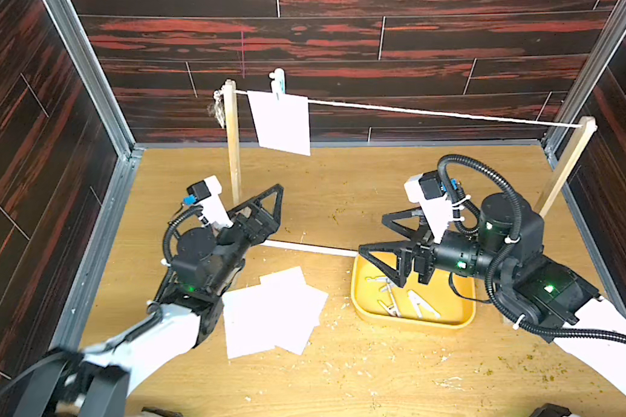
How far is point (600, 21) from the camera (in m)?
0.976
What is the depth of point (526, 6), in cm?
93.6
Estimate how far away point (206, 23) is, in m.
0.953
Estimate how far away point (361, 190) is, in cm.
112.4
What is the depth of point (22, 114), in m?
0.834
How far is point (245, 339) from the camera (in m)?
0.882
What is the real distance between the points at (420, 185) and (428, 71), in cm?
55.6
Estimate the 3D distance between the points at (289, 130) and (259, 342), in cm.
43.8
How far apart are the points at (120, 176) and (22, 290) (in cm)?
42.9
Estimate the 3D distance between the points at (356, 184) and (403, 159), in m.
0.159
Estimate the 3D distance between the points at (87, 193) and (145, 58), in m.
0.358
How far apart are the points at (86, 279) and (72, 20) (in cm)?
57.3
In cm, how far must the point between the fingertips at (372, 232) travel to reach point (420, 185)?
12.4
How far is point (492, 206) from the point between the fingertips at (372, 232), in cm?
19.1
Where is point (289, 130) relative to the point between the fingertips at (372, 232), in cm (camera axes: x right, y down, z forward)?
-12.9, -16.2, 5.0
